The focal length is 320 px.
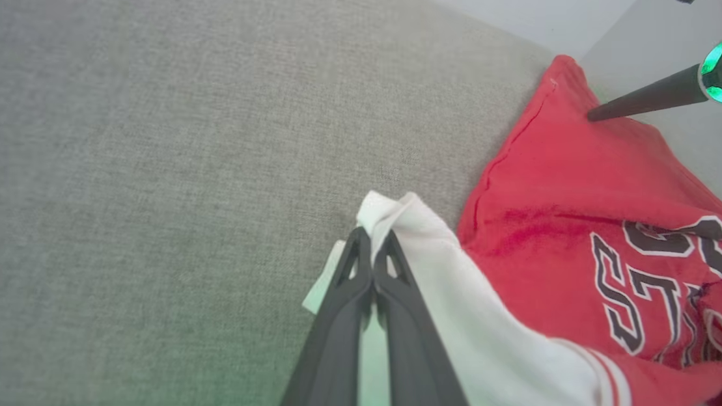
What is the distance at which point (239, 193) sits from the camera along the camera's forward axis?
140 mm

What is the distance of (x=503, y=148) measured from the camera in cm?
19.5

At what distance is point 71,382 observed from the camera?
103 millimetres

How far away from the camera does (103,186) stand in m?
0.127

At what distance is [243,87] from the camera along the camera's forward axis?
0.164m

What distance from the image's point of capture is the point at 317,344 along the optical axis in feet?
0.208

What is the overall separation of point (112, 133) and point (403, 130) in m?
0.138

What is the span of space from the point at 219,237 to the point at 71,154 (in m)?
0.068

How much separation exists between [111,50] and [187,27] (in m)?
0.040

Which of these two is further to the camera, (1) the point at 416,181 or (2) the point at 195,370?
(1) the point at 416,181

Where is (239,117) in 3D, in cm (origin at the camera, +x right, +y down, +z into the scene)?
(-5.9, -4.2, 15.6)

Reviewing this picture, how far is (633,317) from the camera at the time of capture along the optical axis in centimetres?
16.3

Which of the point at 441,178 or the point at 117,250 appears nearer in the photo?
the point at 117,250

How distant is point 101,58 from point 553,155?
0.264 metres

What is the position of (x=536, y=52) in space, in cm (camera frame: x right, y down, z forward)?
(16.3, -14.0, 27.8)

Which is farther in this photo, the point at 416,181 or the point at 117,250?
the point at 416,181

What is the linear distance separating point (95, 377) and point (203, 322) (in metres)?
0.034

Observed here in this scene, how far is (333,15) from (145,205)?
17.2cm

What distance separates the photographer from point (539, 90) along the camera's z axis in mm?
232

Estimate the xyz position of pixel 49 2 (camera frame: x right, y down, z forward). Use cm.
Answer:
(-16.7, -10.6, 16.2)

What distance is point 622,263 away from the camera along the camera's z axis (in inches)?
7.10
